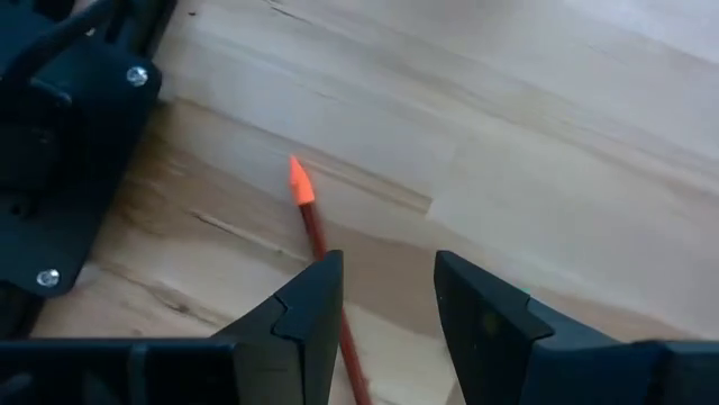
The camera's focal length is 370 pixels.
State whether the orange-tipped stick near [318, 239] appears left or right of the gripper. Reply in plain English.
Left, no doubt.
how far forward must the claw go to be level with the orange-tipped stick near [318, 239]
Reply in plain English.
Around 7.6 centimetres forward.
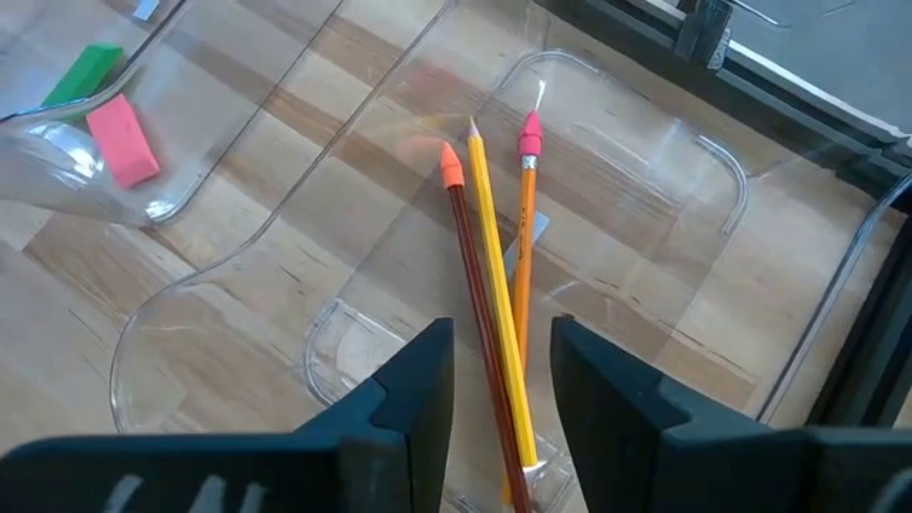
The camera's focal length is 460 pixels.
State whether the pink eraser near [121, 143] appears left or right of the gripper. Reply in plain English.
Left, no doubt.
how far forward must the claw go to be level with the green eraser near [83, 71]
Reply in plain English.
Around 17.4 centimetres forward.
